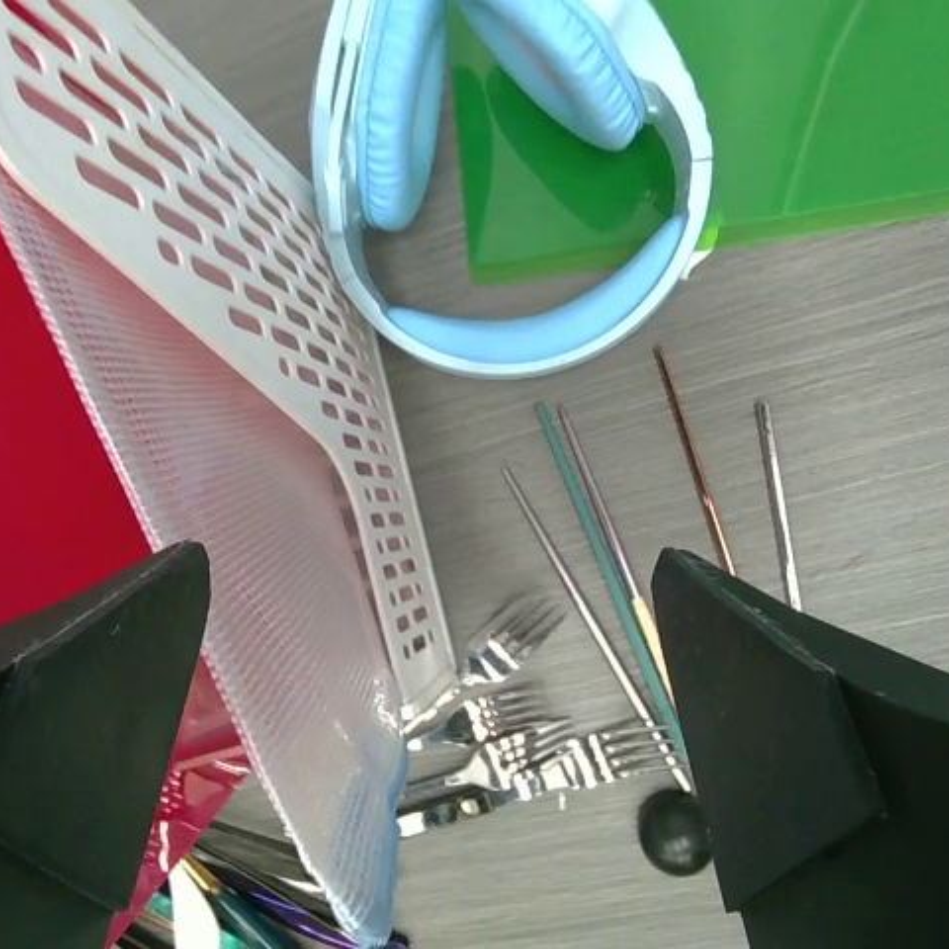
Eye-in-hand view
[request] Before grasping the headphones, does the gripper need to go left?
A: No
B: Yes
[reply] A
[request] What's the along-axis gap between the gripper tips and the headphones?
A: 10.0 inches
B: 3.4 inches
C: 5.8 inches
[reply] A
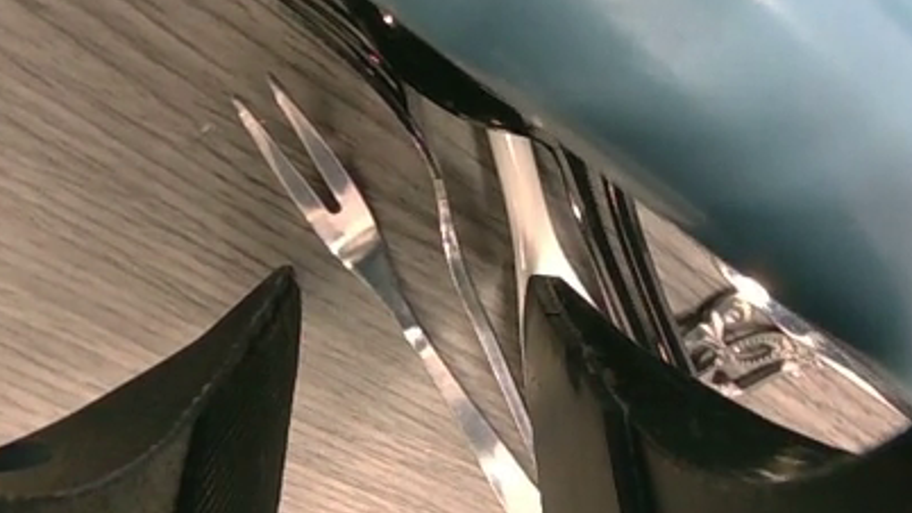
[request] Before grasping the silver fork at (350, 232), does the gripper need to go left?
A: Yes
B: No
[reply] A
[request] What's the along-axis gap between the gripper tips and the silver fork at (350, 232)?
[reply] 0.3 inches
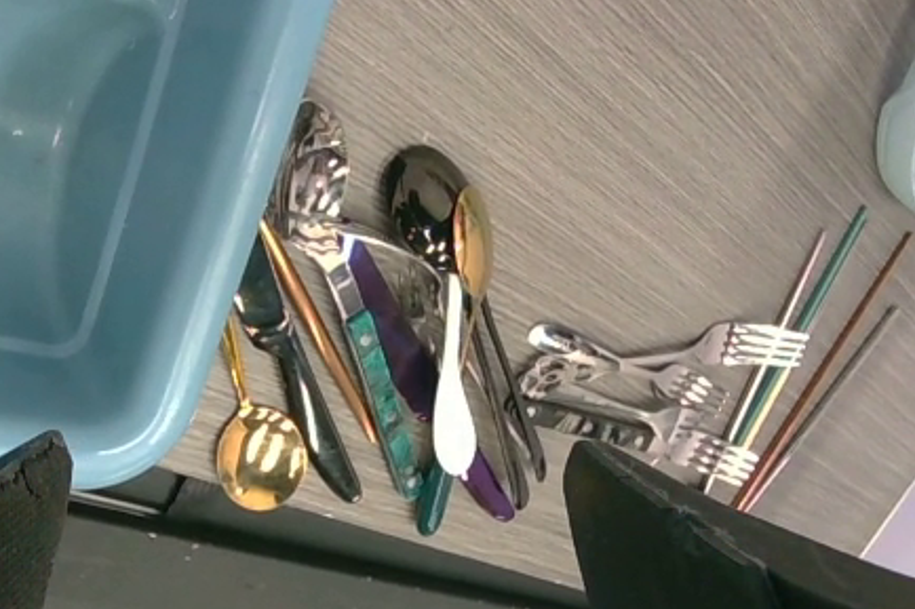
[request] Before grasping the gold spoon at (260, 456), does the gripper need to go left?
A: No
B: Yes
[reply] B
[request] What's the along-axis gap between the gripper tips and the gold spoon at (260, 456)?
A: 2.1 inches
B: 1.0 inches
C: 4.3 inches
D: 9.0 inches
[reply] C
